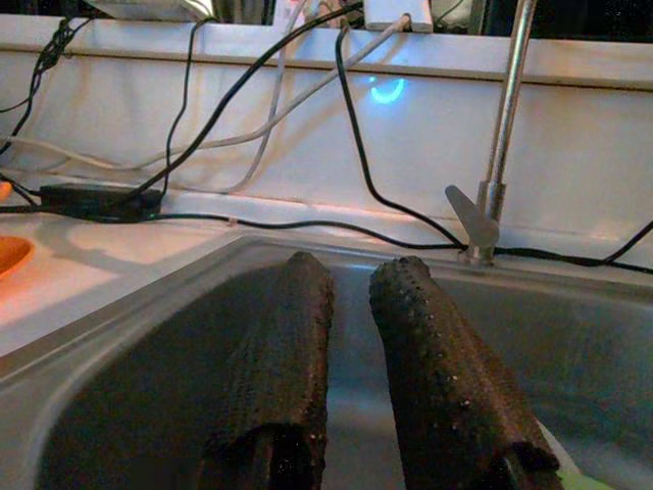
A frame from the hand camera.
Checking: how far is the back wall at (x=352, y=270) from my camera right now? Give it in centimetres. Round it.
~44 centimetres
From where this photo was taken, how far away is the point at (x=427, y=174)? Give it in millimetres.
~505 millimetres
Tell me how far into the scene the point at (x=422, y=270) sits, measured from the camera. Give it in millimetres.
~95 millimetres
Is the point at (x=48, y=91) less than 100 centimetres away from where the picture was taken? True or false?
true
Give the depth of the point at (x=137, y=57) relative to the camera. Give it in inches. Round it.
~21 inches
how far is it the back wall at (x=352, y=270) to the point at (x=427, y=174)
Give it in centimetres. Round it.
~16 centimetres
